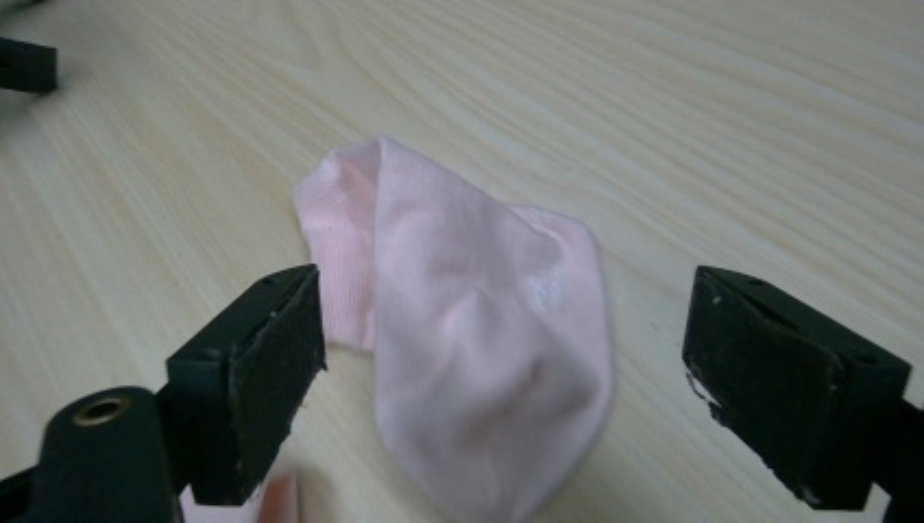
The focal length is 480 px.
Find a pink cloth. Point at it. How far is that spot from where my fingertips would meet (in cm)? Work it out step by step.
Where the fingertips would meet: pixel (498, 288), depth ~ 11.2 cm
Pink cloth: pixel (463, 286), depth ~ 12.8 cm
Ahead = object depth - fingertip depth = 12.8 - 11.2 = 1.6 cm
Right of the fingertips ~ -0.8 cm
Down from the fingertips ~ 0.0 cm
Total distance = sqrt(ahead**2 + right**2 + down**2) = sqrt(1.6**2 + (-0.8)**2 + 0.0**2) = 1.8 cm
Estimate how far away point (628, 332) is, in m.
0.150
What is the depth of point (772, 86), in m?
0.184
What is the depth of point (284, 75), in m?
0.221
